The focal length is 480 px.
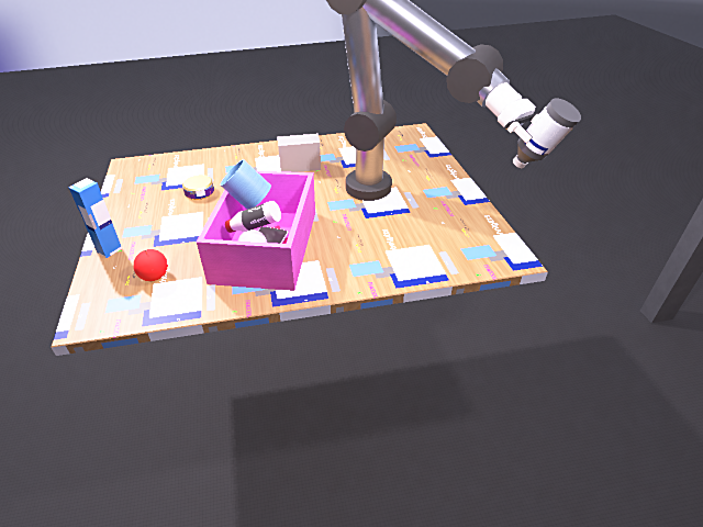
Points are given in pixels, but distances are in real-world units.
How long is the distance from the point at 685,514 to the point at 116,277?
1.766m

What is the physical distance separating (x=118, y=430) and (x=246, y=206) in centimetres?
111.5

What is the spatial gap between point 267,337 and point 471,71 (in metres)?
1.362

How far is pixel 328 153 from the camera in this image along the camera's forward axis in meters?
1.530

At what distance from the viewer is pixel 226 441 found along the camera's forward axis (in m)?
1.676

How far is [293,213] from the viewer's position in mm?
1269

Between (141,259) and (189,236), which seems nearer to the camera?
(141,259)

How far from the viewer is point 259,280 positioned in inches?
40.89

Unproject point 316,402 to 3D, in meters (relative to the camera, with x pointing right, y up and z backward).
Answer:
(-0.131, -0.518, -1.806)

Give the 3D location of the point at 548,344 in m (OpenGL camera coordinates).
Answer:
(0.800, -0.328, -2.038)

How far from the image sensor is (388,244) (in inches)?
46.29

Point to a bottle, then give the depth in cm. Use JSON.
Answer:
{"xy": [547, 132], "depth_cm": 101.9}

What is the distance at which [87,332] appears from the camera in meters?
0.951

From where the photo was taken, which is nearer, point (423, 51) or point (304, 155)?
point (423, 51)

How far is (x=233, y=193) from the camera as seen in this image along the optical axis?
108.9 centimetres

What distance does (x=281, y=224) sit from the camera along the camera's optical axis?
123.2cm

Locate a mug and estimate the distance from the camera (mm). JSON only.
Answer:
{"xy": [245, 184], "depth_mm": 1076}

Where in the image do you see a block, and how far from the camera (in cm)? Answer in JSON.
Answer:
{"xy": [299, 153], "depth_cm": 140.2}

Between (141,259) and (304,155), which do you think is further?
(304,155)

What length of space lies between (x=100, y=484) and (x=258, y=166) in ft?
3.833
